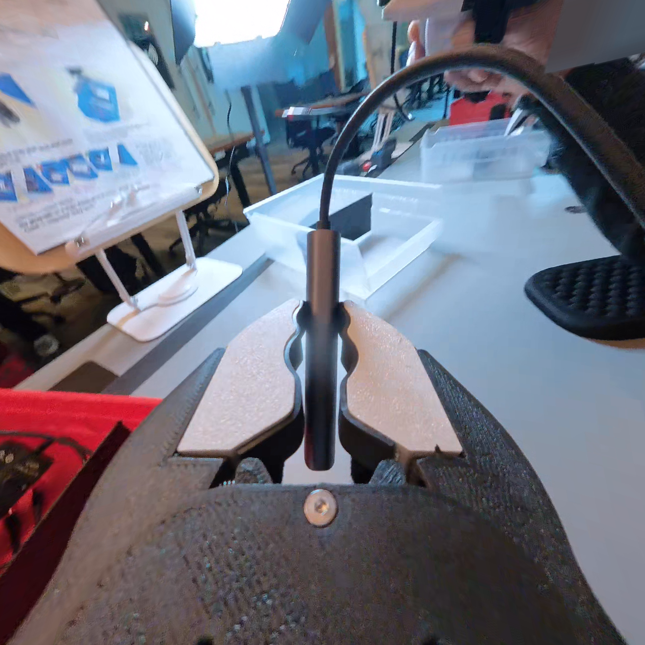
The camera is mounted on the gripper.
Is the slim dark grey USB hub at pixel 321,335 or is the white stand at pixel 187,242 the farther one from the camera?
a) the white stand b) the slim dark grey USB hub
a
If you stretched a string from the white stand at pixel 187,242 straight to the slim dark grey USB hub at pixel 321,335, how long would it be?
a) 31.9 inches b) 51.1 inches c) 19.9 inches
c
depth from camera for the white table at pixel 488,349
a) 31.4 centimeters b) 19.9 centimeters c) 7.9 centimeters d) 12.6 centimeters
a
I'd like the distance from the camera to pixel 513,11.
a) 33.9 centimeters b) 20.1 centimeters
b
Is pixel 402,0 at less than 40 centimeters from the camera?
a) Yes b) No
a
